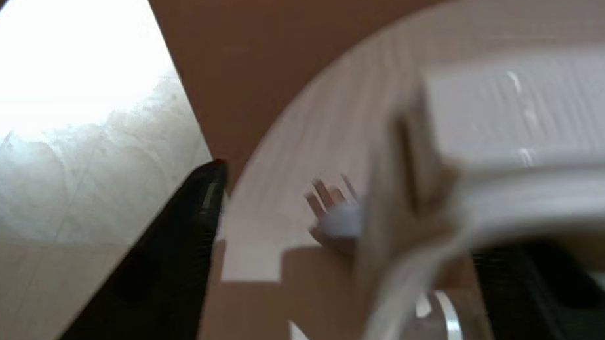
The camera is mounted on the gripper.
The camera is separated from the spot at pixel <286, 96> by 61.7 centimeters.
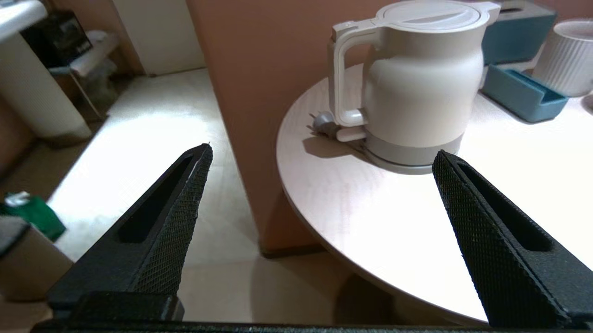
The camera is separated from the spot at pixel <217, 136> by 199.5 centimeters.
